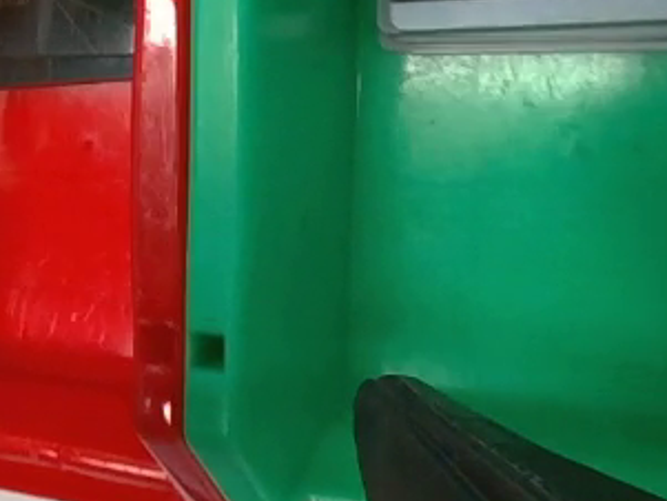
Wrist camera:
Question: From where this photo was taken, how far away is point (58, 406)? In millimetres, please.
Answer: approx. 238 millimetres

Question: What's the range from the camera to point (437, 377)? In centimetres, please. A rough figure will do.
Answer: approx. 23 centimetres

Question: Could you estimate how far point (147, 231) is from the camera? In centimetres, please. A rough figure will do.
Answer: approx. 17 centimetres

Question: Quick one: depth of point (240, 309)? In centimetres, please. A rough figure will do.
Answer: approx. 17 centimetres

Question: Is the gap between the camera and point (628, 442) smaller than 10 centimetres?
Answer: no

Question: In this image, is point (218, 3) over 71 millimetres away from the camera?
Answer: yes

